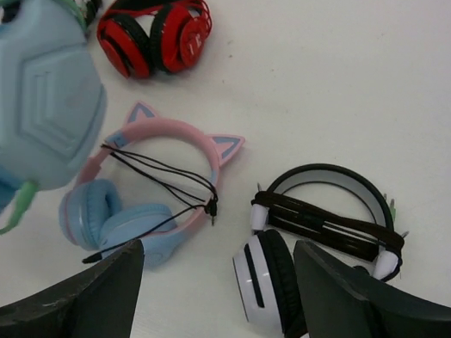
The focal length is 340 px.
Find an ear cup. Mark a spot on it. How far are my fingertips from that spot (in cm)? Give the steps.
Where the fingertips would meet: at (217, 245), depth ≈ 14.9 cm
Ear cup: at (274, 246), depth ≈ 31.0 cm
Ahead = object depth - fingertip depth = 31.0 - 14.9 = 16.1 cm
Right of the fingertips ≈ 4.9 cm
Down from the fingertips ≈ 2.6 cm
Total distance = √(ahead² + right² + down²) = √(16.1² + 4.9² + 2.6²) = 17.0 cm
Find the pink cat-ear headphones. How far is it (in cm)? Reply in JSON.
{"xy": [94, 219], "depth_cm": 36.9}
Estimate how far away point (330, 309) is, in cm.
10.3
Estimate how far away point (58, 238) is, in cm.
44.9
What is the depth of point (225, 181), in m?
0.438
